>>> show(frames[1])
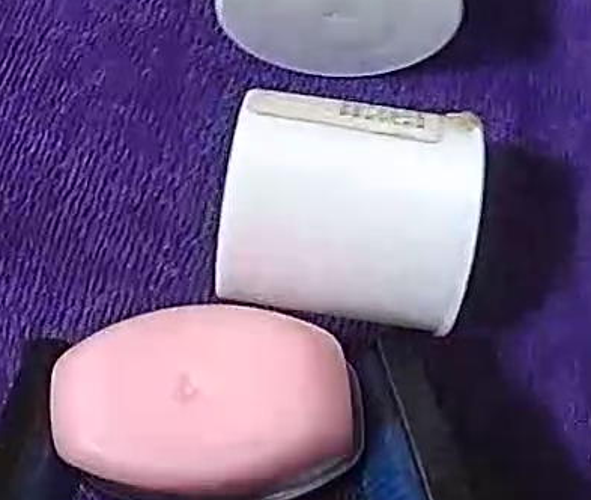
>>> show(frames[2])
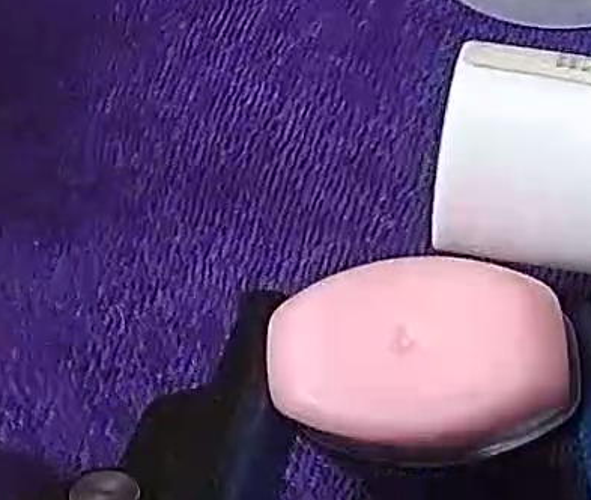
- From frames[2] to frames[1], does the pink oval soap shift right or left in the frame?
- left
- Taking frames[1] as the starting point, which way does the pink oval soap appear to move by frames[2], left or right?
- right
